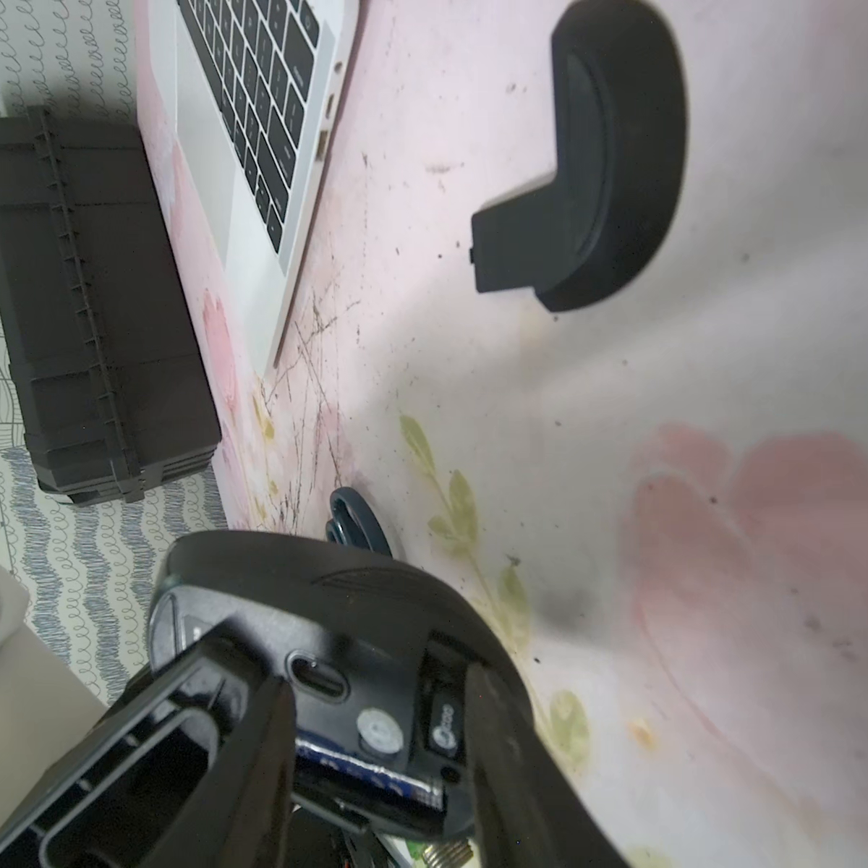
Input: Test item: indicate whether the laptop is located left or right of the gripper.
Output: left
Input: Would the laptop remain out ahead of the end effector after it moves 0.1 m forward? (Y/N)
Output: Y
